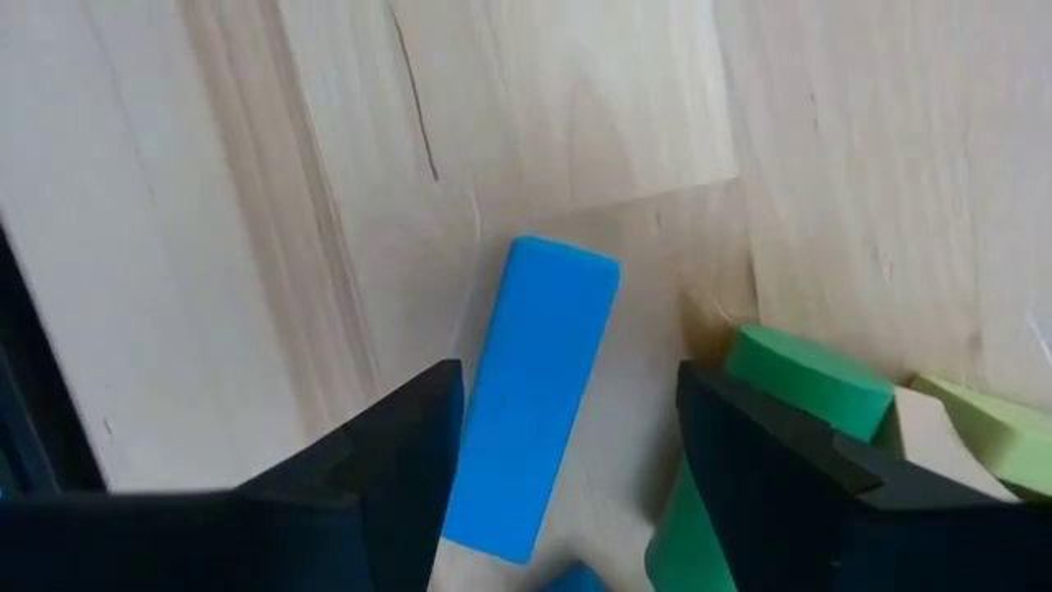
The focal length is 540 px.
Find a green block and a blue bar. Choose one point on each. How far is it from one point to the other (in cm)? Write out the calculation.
Green block: at (807, 387), depth: about 10.2 cm
Blue bar: at (538, 395), depth: about 11.9 cm
Difference in the image plane: about 5.1 cm
Depth difference = 11.9 - 10.2 = 1.7 cm
Distance = sqrt(difference in the image plane^2 + depth difference^2) = sqrt(5.1^2 + 1.7^2) = 5.4 cm
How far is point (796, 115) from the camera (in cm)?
11.7
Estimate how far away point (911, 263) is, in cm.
12.1
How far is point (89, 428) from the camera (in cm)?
15.3
